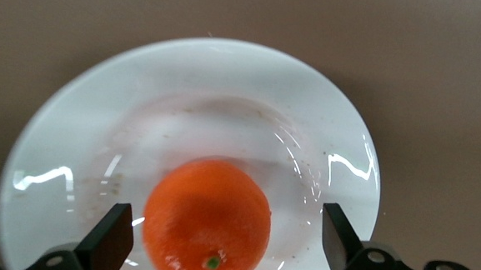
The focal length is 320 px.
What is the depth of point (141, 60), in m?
0.172
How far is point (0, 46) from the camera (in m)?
0.186
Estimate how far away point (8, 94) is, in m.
0.194
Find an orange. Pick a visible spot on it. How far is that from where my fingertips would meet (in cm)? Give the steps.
Where the fingertips would meet: at (228, 210), depth ≈ 16.4 cm
Orange: at (207, 220), depth ≈ 16.6 cm
Forward = object depth − fingertip depth = 16.6 − 16.4 = 0.2 cm
Right of the fingertips ≈ -1.1 cm
Down from the fingertips ≈ 0.6 cm
Straight-line distance = √(forward² + right² + down²) = √(0.2² + (-1.1)² + 0.6²) = 1.3 cm
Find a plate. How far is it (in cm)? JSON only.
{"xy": [72, 127], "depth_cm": 18.4}
